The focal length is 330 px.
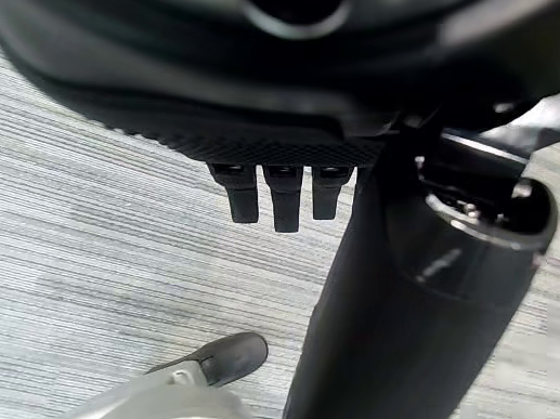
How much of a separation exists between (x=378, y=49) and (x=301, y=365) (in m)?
0.065

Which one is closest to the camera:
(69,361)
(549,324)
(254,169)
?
(254,169)

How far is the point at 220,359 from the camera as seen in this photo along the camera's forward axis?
0.506 meters

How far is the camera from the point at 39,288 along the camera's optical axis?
514mm

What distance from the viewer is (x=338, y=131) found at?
6.1cm

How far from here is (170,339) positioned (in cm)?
52.3

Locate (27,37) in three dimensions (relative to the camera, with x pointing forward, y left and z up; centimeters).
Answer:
(5.2, 3.5, 2.4)

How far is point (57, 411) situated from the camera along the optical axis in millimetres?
490

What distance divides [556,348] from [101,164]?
0.967 metres

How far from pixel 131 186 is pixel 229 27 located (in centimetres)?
55.4

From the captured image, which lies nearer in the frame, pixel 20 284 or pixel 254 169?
pixel 254 169

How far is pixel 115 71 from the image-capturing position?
53 millimetres

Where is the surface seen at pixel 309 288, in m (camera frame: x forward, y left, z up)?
(0.566, -0.052, -0.138)

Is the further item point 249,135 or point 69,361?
point 69,361

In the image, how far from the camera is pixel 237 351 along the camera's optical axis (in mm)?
517

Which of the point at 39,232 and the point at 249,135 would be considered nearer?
the point at 249,135

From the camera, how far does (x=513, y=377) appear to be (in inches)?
24.43

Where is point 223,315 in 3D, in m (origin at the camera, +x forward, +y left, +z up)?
(0.539, 0.089, -0.172)

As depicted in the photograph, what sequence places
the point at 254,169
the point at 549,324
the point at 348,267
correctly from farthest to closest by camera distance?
the point at 549,324, the point at 254,169, the point at 348,267

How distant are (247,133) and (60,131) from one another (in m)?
0.591

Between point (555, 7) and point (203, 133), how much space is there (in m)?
0.059

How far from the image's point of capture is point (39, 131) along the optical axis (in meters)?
0.547

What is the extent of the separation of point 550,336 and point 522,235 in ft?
2.880
